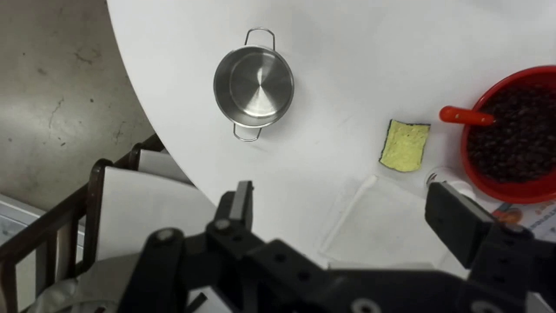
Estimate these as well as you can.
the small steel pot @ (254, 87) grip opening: 11 cm
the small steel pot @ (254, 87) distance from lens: 44 cm
